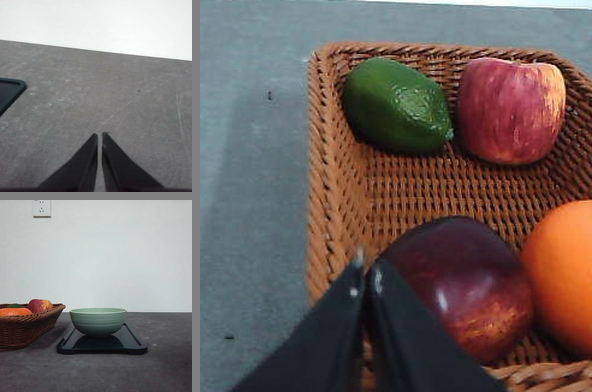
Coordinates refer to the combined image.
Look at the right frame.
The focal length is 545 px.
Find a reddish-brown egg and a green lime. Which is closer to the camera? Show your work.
Reddish-brown egg: pixel (466, 284), depth ≈ 20.2 cm
Green lime: pixel (396, 105), depth ≈ 35.3 cm
Compare the depths: 20.2 < 35.3
Answer: reddish-brown egg
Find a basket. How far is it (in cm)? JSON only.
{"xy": [335, 171], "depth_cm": 26.3}
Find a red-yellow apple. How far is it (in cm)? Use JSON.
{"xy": [510, 110], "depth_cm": 33.8}
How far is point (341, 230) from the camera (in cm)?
22.6
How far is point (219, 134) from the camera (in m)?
0.412
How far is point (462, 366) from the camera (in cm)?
8.2
